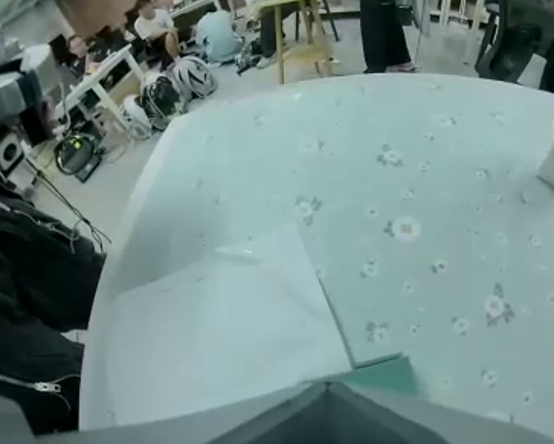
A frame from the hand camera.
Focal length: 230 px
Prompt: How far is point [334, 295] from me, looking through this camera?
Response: 14.5 cm from the camera.

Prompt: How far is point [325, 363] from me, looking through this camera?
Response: 12.2 cm from the camera.

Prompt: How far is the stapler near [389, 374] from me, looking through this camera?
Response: 8.6 cm from the camera.

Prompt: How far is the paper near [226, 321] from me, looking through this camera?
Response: 16.0 cm from the camera.

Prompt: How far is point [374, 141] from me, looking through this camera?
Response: 20.9 cm from the camera.

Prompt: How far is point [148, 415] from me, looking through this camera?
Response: 14.1 cm from the camera.

